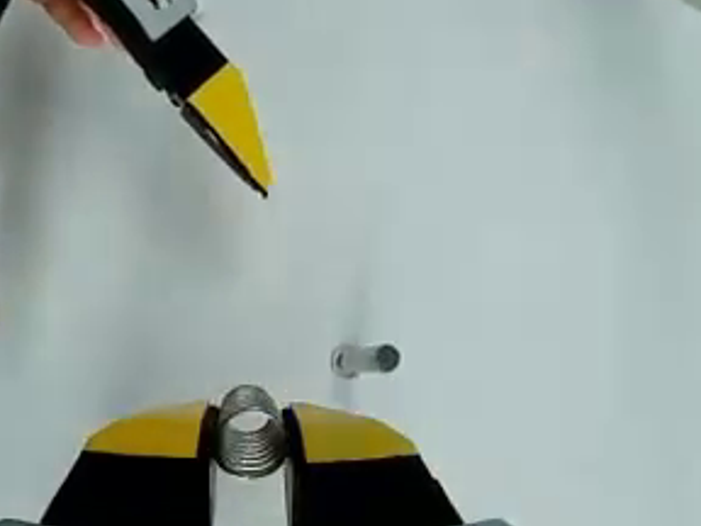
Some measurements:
**Question:** Please tell me the depth of the surface at <410, 196> as seen from the camera. [cm]
**Answer:** Roughly 29.0 cm

**Question:** I'd like the distance from the camera to the surface at <64, 79>. [cm]
**Answer:** Roughly 25.0 cm

**Question:** Tell me how far into the scene the surface at <359, 398> sits, measured from the camera. [cm]
**Answer:** Roughly 25.3 cm

**Question:** What distance is there between the surface at <587, 446> and the surface at <135, 444>? [cm]
**Answer:** Roughly 28.5 cm

